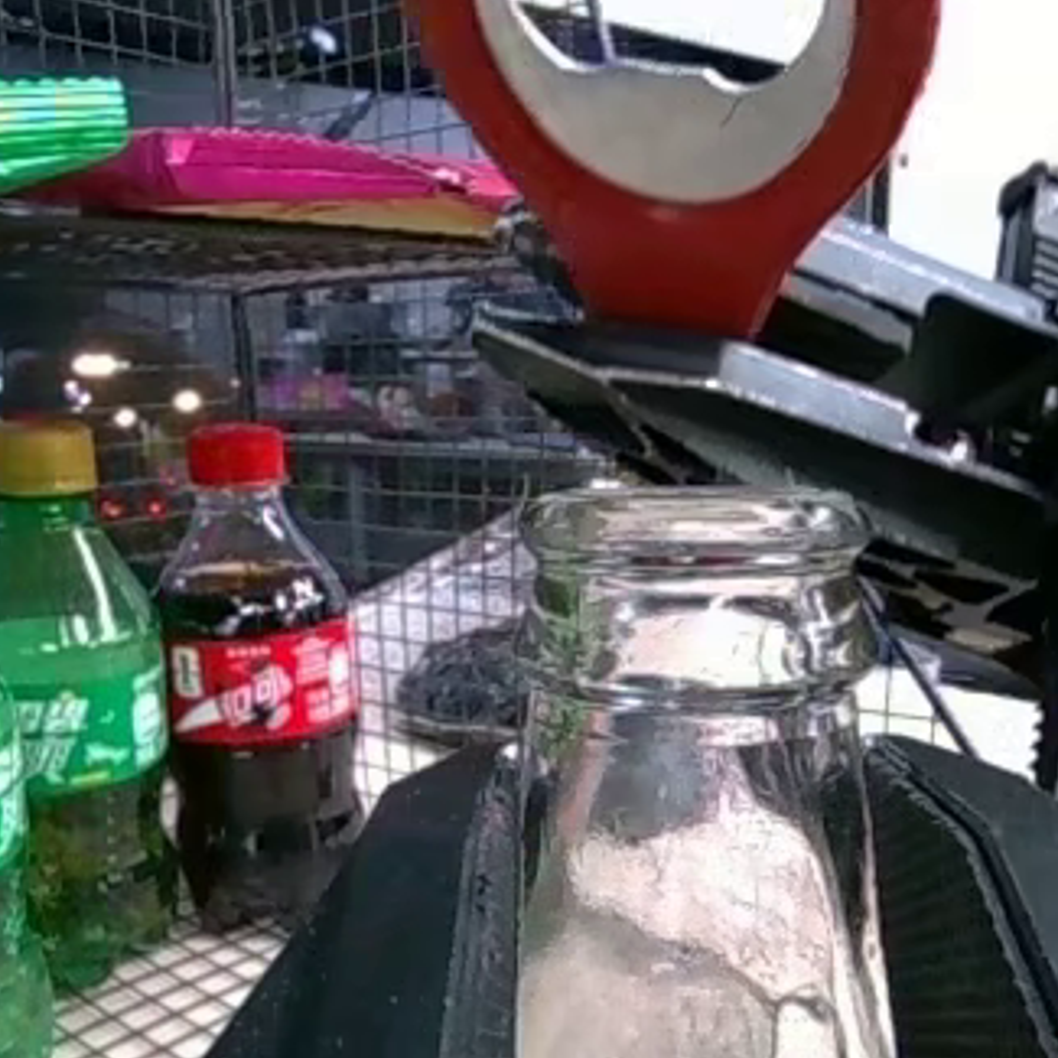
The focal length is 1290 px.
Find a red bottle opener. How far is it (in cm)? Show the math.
Location: (682, 187)
Opposite edges: (470, 123), (903, 123)
Span in pixels = 903 - 470 = 433 px
Physical span ≈ 3.7 cm
Distance = focal length * physical span / span in pixels = 1290 * 3.7 / 433 = 11.0 cm
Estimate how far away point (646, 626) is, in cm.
10.3
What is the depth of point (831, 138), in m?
0.106
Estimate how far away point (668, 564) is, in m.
0.102
